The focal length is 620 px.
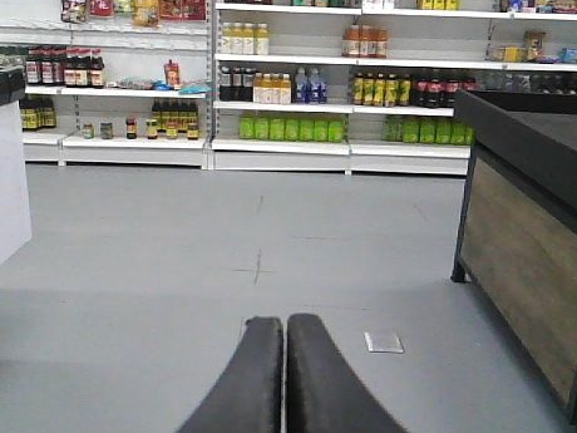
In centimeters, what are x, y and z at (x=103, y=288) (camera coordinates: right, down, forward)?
(-69.8, 27.0, 233.4)

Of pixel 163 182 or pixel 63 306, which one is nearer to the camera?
pixel 63 306

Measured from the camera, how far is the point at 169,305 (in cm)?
221.3

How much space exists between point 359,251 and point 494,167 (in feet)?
2.856

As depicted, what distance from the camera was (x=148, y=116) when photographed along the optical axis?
422.0 cm

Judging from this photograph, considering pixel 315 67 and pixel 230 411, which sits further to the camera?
pixel 315 67

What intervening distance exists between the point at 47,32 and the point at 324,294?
2.868 metres

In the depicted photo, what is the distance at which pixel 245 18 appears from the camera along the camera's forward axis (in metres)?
4.065

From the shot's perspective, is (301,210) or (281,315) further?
(301,210)

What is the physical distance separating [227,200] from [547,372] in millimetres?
2082

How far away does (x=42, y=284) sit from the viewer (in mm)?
2339

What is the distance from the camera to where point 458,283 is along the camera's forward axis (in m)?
2.496

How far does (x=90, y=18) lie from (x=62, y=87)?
509 mm

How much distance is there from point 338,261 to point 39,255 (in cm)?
126.2

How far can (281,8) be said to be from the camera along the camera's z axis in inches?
147.74

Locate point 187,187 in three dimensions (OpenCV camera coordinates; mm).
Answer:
(-591, -169, 3603)

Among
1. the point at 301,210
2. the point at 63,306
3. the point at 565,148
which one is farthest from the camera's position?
the point at 301,210

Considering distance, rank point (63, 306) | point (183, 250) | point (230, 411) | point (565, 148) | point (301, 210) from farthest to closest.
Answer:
point (301, 210), point (183, 250), point (63, 306), point (565, 148), point (230, 411)

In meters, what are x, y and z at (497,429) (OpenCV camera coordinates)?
(0.543, 0.556, 1.642)

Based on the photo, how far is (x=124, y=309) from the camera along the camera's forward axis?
7.118ft

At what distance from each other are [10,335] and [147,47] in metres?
2.617

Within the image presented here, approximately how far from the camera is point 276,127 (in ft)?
13.443

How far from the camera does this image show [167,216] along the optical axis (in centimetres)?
312.5
